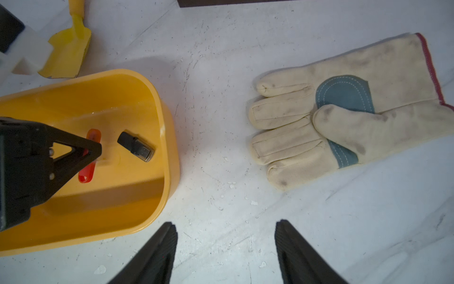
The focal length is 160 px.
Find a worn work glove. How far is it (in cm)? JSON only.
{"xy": [353, 108], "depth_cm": 21.0}
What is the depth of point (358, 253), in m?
0.201
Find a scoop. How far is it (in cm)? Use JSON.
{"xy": [70, 42], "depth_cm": 25.6}
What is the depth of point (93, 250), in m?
0.231
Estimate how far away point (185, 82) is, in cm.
24.1
